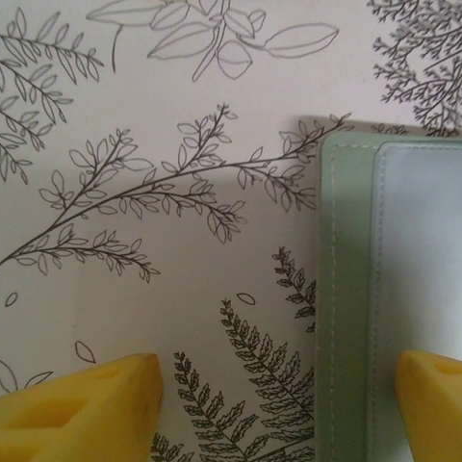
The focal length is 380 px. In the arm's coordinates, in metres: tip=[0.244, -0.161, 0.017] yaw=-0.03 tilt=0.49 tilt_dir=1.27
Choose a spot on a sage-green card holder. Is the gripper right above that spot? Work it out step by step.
Sage-green card holder: pixel (449, 236)
Where the gripper would land: (277, 361)
Offset right in the image ≈ 0.045 m
Offset up in the image ≈ 0.033 m
Image right, in the arm's axes = (cos(yaw), sin(yaw)) = (cos(-0.03), sin(-0.03)) = (1.000, -0.030)
Image up, in the arm's axes = (-sin(yaw), cos(yaw)) = (0.030, 1.000)
Move = offset right × image right + offset up × image up = 0.045 × (1.000, -0.030) + 0.033 × (0.030, 1.000) = (0.046, 0.032) m
New position = tip + move = (0.244, -0.161) + (0.046, 0.032) = (0.290, -0.129) m
Length of the move = √(0.046² + 0.032²) = 0.056 m
Lined up (within 0.02 m)? 0.056 ≥ 0.02, so no
